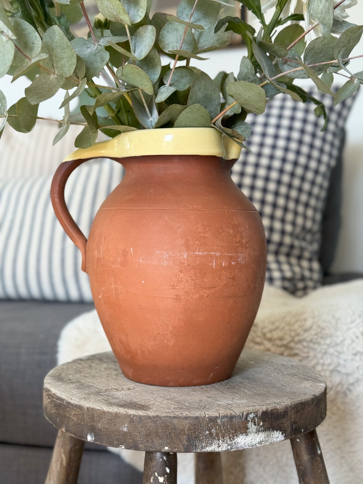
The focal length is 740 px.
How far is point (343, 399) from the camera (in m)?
1.06
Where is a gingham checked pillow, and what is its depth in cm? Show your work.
Position in the image: (291, 184)
Edge pixels: (288, 290), (294, 101)
Apparent size = sqrt((294 - 288)**2 + (290 - 101)**2) = 189 px
Physical size ~ 38.8 cm
Depth = focal length * physical size / apparent size = 740 * 38.8 / 189 = 151.9 cm
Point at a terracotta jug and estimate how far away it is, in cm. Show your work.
Position in the image: (171, 254)
Edge pixels: (154, 130), (189, 384)
Apparent size = sqrt((189 - 154)**2 + (384 - 130)**2) = 256 px
Physical size ~ 25.8 cm
Depth = focal length * physical size / apparent size = 740 * 25.8 / 256 = 74.6 cm
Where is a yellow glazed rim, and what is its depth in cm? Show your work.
Position in the image: (163, 144)
Edge pixels: (65, 158), (233, 141)
Apparent size = sqrt((233 - 65)**2 + (158 - 141)**2) = 169 px
Physical size ~ 17.4 cm
Depth = focal length * physical size / apparent size = 740 * 17.4 / 169 = 76.2 cm
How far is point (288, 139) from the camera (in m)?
1.53
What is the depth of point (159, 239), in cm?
72.3
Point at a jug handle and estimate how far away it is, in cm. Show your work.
Position in the image: (64, 209)
Edge pixels: (60, 164), (82, 270)
Apparent size = sqrt((82 - 60)**2 + (270 - 164)**2) = 108 px
Physical size ~ 12.1 cm
Depth = focal length * physical size / apparent size = 740 * 12.1 / 108 = 82.9 cm
